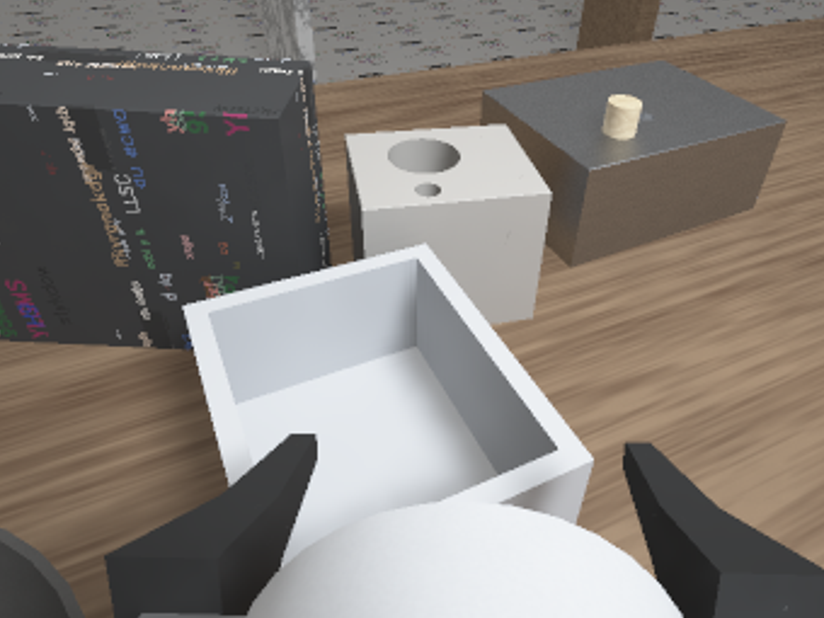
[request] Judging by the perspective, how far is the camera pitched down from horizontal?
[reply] 42 degrees
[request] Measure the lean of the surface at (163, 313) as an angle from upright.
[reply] 0 degrees
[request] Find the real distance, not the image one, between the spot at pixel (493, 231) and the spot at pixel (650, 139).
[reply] 12.9 cm
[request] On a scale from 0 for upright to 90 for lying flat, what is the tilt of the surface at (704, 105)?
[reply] 90 degrees
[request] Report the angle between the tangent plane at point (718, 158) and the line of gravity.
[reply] 0 degrees
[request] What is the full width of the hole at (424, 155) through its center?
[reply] 3.5 cm
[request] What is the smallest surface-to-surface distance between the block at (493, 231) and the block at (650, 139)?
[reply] 2.7 cm
